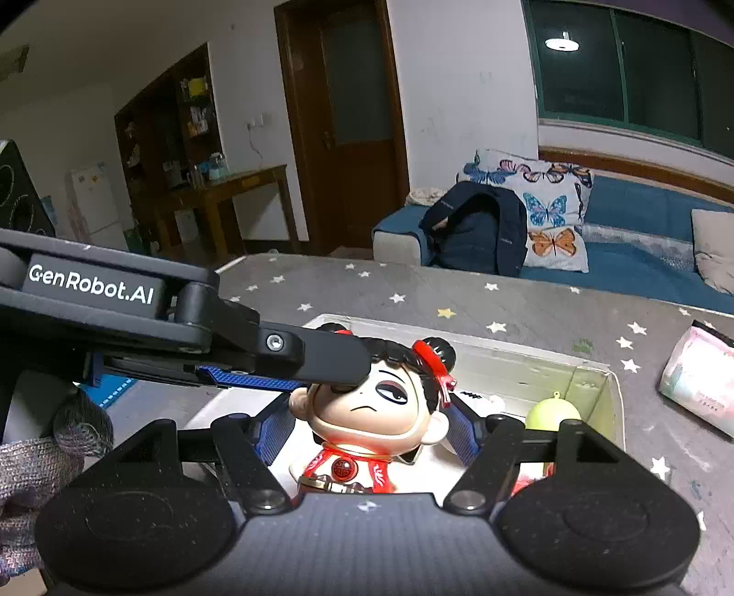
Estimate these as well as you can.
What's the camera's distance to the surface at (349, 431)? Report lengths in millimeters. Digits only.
116
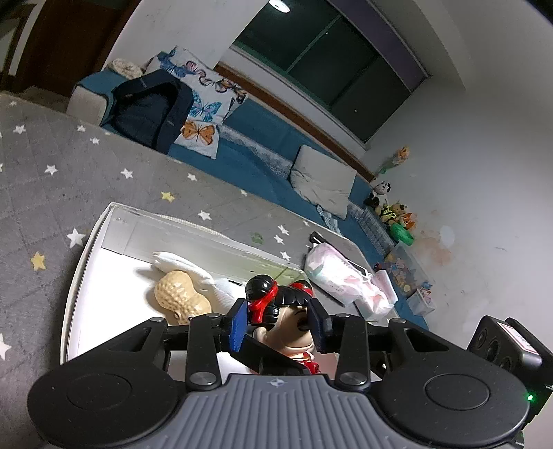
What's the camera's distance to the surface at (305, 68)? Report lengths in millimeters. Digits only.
2228
